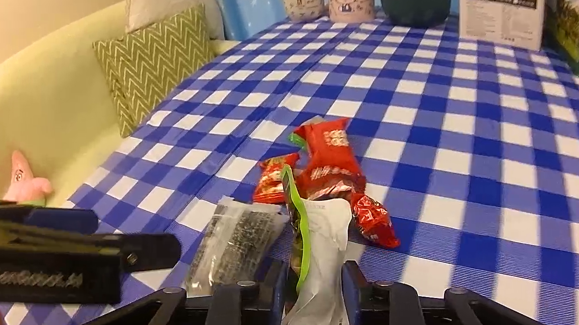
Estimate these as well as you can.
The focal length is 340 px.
Tip to tip, the red snack packet seen at 371,214 measures about 4 centimetres.
The red snack packet seen at 371,214 sits 20 centimetres from the camera.
From the image, the width of the red snack packet seen at 371,214 is estimated at 2 centimetres.
